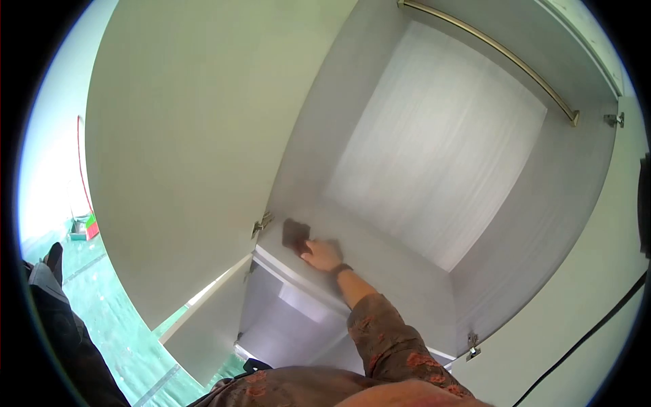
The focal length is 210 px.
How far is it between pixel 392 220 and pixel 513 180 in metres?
0.667

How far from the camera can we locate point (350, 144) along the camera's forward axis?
0.942 meters

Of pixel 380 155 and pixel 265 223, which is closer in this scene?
pixel 265 223

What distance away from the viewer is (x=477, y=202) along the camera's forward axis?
82.0 cm

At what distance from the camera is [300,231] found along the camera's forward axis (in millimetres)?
722

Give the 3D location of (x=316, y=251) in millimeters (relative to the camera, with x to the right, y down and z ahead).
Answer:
(-59, 136, 623)

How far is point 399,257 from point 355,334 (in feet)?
2.348

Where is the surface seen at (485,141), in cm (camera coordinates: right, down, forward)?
(67.0, -29.3, 72.6)

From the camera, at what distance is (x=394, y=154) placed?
0.892 metres

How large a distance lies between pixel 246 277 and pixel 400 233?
2.392 feet

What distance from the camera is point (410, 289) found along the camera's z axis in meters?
1.047

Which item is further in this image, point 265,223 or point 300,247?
point 300,247

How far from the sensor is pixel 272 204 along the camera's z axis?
1019 millimetres

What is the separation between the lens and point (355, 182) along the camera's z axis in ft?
3.271

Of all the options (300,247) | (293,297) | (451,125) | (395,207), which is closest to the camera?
(300,247)

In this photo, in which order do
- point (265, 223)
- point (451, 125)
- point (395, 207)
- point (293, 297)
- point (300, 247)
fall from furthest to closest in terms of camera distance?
point (293, 297)
point (395, 207)
point (451, 125)
point (300, 247)
point (265, 223)

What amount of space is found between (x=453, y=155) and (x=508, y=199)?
0.376m

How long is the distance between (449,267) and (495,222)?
0.337 metres

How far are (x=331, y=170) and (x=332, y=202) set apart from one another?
16.1cm

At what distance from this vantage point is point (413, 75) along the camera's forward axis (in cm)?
74.8

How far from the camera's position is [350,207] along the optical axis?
1.023 metres

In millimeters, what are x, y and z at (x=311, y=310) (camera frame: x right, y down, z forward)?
(-201, 841, 1527)

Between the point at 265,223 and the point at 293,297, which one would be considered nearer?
the point at 265,223
